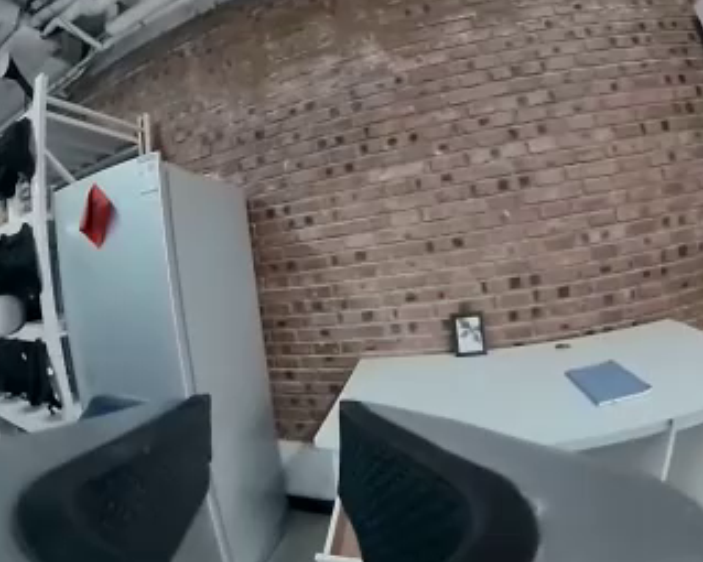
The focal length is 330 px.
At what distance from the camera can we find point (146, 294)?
2.568 feet

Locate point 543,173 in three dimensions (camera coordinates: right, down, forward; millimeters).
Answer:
(706, -366, 1138)

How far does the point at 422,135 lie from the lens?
119.0 cm

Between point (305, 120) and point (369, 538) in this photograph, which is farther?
point (305, 120)

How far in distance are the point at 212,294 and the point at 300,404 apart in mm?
681

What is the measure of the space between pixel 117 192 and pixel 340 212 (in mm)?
799

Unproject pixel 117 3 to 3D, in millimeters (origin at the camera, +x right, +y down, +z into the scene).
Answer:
(-1109, -1398, 1052)

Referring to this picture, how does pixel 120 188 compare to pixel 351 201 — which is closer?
pixel 120 188

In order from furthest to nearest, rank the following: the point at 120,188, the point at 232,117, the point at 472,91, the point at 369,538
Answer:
the point at 232,117 > the point at 472,91 > the point at 120,188 > the point at 369,538

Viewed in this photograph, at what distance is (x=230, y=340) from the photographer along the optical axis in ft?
3.482

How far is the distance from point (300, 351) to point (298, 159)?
791mm

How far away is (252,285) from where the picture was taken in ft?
4.157

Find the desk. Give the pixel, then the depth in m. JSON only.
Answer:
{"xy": [563, 393], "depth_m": 0.816}

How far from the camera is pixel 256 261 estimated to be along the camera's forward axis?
135.7cm

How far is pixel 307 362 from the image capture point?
137.2 centimetres

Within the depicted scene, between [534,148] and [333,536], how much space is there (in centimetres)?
133.1

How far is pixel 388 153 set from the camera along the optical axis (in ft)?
3.993

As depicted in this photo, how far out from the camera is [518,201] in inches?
45.91
